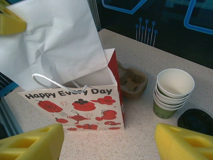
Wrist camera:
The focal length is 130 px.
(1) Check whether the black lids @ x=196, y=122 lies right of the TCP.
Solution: yep
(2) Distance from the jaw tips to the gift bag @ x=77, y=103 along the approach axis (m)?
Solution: about 0.183 m
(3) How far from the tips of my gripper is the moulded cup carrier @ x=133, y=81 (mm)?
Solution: about 426 mm
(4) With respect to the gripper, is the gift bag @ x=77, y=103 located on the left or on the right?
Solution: left
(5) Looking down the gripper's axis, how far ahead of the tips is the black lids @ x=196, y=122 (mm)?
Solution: about 229 mm
